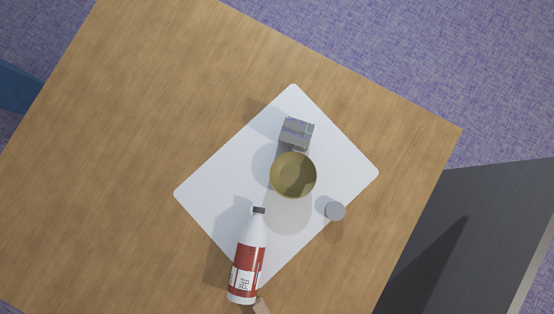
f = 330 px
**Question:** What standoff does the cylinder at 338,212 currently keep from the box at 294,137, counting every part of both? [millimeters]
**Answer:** 138mm

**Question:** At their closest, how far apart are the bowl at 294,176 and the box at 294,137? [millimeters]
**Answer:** 7mm

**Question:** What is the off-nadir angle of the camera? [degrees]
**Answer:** 6°

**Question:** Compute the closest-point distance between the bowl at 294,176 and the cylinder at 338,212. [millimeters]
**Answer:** 54mm

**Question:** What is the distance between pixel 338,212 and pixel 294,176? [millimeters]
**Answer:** 137mm

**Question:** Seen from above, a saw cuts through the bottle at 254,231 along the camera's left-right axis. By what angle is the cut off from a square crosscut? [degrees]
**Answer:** 12°

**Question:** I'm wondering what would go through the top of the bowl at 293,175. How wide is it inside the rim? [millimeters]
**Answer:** 113mm

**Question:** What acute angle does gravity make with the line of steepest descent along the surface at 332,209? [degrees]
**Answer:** 90°

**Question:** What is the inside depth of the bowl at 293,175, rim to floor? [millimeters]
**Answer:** 34mm

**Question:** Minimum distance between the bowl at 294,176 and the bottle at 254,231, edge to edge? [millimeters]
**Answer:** 46mm

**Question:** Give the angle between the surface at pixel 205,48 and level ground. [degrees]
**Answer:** 0°

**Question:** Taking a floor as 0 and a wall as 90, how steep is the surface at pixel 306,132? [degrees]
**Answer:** 0°

